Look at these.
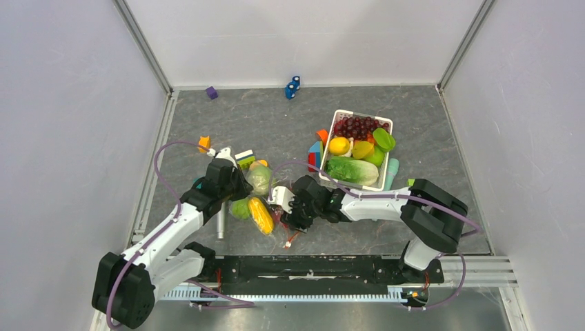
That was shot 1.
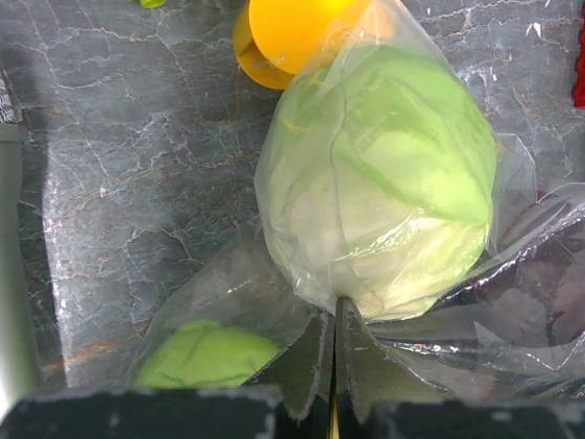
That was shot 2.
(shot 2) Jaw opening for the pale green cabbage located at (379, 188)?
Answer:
3 in.
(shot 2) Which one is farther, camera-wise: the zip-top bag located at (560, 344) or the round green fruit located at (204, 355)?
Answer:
The zip-top bag.
